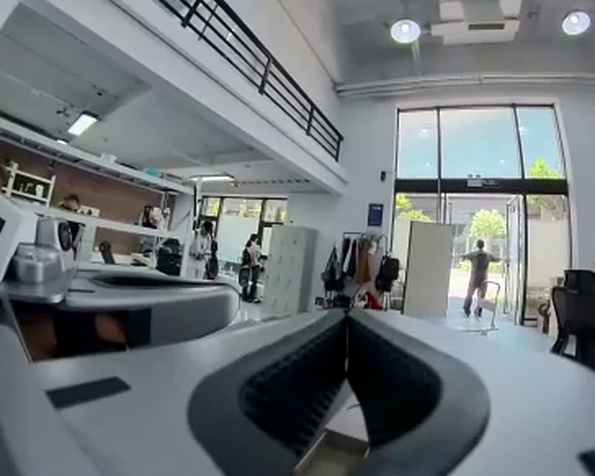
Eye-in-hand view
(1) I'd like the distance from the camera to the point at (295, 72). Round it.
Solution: 3.9 metres
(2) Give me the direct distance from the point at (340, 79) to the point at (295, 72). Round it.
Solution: 1.7 metres
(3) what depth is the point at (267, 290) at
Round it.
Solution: 5.6 metres
